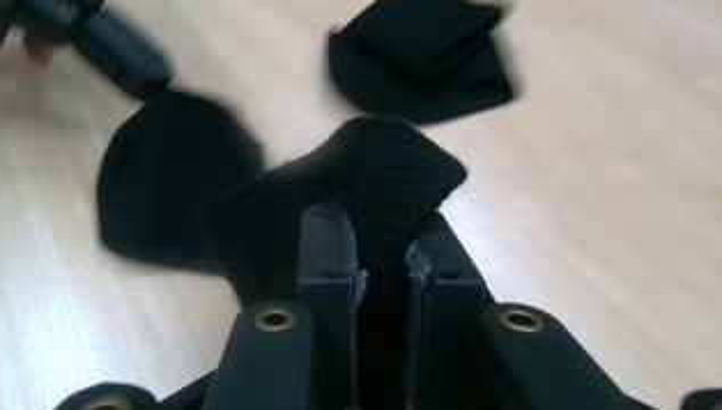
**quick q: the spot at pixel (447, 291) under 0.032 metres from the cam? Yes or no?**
no

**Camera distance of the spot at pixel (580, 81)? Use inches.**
12 inches

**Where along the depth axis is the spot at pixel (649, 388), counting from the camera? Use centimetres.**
20 centimetres

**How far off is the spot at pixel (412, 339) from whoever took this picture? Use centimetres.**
8 centimetres

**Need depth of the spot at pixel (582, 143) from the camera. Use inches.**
11 inches

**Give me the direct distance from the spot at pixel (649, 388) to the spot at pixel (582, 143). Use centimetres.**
12 centimetres

